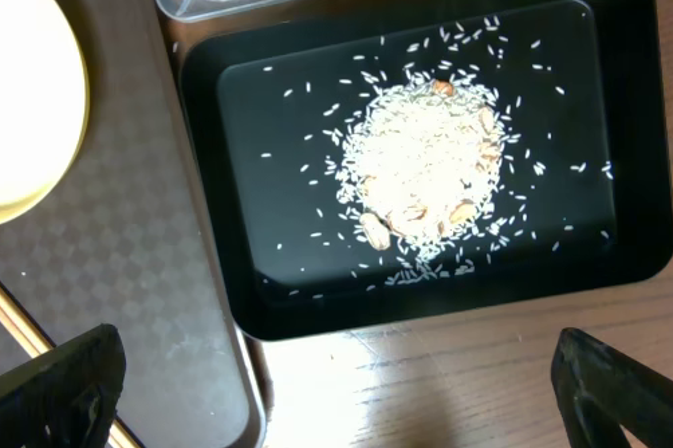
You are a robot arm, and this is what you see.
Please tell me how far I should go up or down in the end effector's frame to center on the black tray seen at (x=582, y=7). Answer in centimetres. up: 7.2 centimetres
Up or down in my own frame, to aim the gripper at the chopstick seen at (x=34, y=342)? down
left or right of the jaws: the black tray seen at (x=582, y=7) right
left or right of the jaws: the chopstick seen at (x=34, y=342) left
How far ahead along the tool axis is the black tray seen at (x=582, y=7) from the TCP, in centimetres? about 23.1 centimetres
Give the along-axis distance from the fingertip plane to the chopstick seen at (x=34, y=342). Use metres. about 0.172 metres
